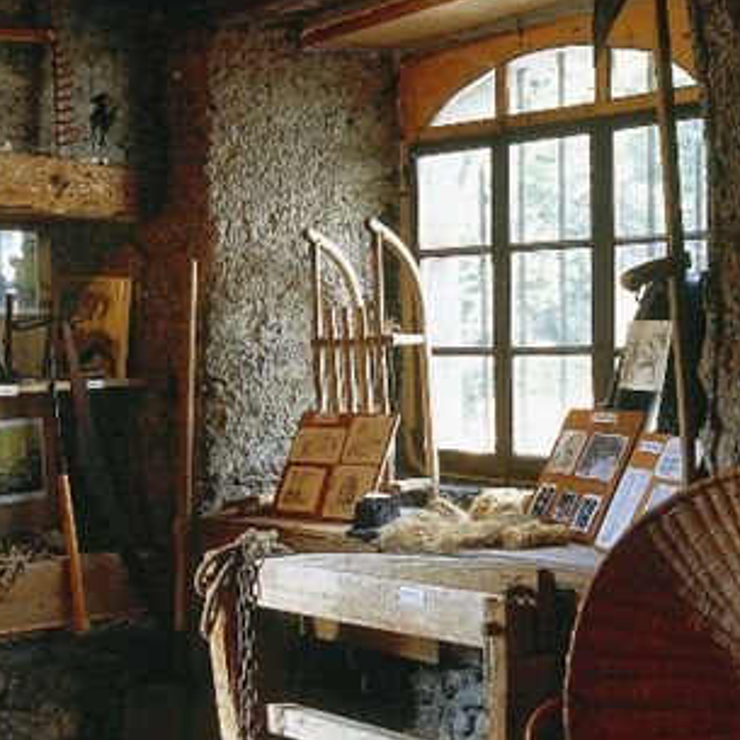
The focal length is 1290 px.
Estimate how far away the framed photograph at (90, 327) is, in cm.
417.6
